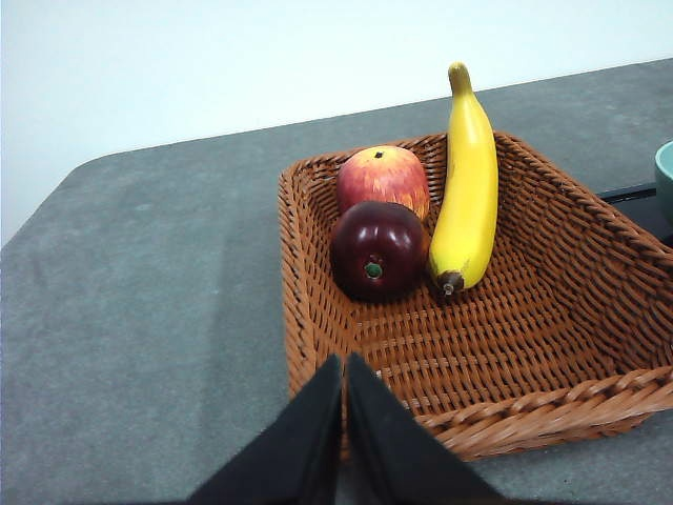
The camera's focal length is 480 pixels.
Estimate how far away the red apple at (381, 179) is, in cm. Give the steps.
Physical span ≈ 6.7 cm
Opposite edges: (337, 176), (427, 184)
Span in pixels = √((427 - 337)² + (184 - 176)²) = 90 px
Depth = focal length × physical span / span in pixels = 480 × 6.7 / 90 = 35.7 cm
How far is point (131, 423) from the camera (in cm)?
26.8
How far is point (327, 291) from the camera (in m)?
0.291
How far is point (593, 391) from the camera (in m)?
0.176
